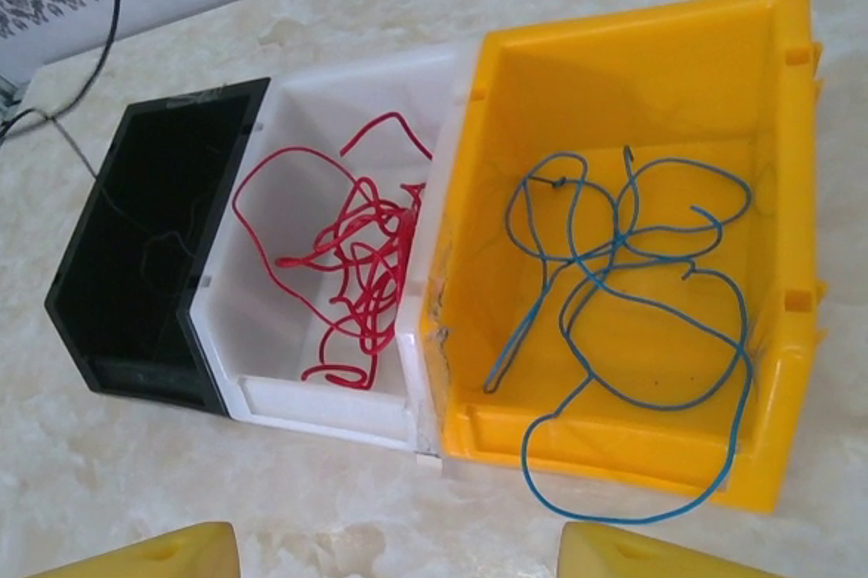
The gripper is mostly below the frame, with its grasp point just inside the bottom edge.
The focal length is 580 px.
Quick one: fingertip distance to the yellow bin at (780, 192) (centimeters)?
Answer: 16.7 cm.
